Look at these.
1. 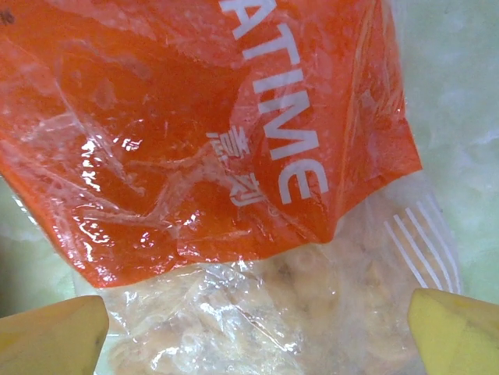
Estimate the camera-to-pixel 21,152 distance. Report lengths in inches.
The distance between the lens and pixel 21,152 is 3.7 in.
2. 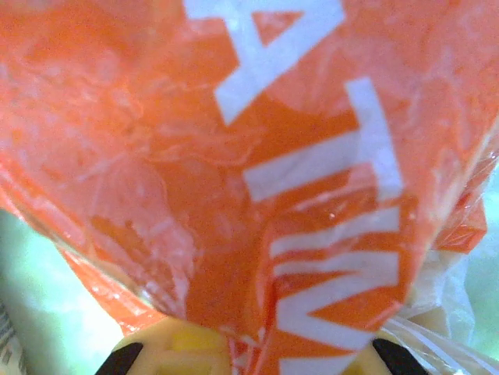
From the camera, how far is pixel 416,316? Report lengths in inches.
Pixel 416,316 sits 4.7 in from the camera.
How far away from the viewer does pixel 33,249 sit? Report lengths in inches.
From where the picture was taken, pixel 33,249 is about 5.2 in away.
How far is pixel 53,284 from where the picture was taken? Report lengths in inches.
Pixel 53,284 has a depth from the camera of 5.3 in.
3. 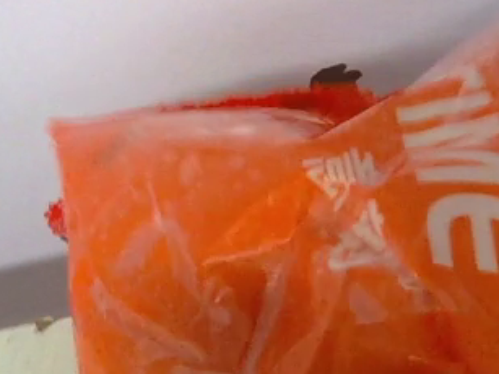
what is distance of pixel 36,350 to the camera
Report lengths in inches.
The distance from the camera to pixel 36,350 is 8.3 in.
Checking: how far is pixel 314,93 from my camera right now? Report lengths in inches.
Along the camera's viewing axis, pixel 314,93 is 12.0 in out.
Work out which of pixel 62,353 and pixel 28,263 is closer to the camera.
In the comparison between pixel 62,353 and pixel 28,263, the closer to the camera is pixel 62,353.
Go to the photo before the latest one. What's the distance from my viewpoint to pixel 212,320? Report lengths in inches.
From the lens, pixel 212,320 is about 2.5 in away.
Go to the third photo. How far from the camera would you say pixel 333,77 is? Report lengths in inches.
Looking through the camera, pixel 333,77 is about 11.9 in away.
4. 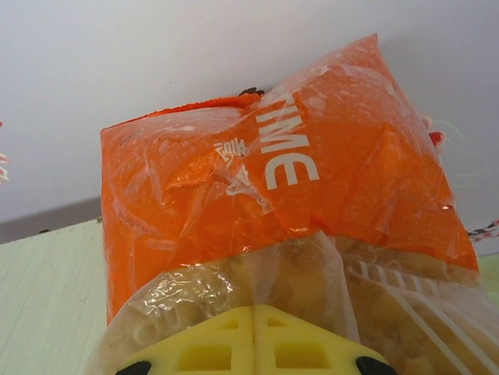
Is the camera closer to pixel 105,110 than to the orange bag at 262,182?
No
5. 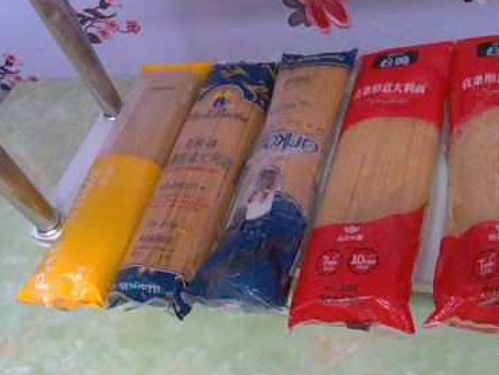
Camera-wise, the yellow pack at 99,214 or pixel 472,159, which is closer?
Of the yellow pack at 99,214 and pixel 472,159, nearest the camera position is pixel 472,159.
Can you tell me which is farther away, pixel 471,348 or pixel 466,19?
When pixel 471,348 and pixel 466,19 are compared by camera distance, the farther is pixel 466,19.
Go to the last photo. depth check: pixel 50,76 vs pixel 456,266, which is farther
Of pixel 50,76 and pixel 456,266, the more distant from the viewpoint is pixel 50,76.
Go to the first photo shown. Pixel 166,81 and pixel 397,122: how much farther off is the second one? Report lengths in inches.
With pixel 166,81 set to zero depth, pixel 397,122 sits at 1.8 in.
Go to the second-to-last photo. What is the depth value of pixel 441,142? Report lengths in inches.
In camera coordinates, pixel 441,142 has a depth of 13.6 in.
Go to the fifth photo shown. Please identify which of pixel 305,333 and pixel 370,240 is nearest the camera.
Pixel 305,333 and pixel 370,240 differ in depth, and the closer of them is pixel 370,240.
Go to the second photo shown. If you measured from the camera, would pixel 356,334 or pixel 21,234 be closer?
Checking pixel 356,334 against pixel 21,234, the one with less depth is pixel 356,334.
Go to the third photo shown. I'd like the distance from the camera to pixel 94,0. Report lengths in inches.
Along the camera's viewing axis, pixel 94,0 is 11.3 in out.
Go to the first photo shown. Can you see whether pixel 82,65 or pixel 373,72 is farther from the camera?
Out of pixel 82,65 and pixel 373,72, the one further from the camera is pixel 373,72.
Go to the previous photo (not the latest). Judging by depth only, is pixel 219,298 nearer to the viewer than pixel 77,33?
Yes
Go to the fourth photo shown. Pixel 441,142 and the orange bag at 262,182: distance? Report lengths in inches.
The real-world distance between pixel 441,142 and the orange bag at 262,182 is approximately 12.0 in.
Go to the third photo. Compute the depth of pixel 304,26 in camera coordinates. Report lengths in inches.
The camera is separated from pixel 304,26 by 11.3 in.
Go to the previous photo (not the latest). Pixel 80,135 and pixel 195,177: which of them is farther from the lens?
For pixel 80,135 versus pixel 195,177, the deeper object is pixel 80,135.
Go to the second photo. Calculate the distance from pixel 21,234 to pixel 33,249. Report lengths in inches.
The 3D distance between pixel 21,234 and pixel 33,249 comes to 0.3 in.
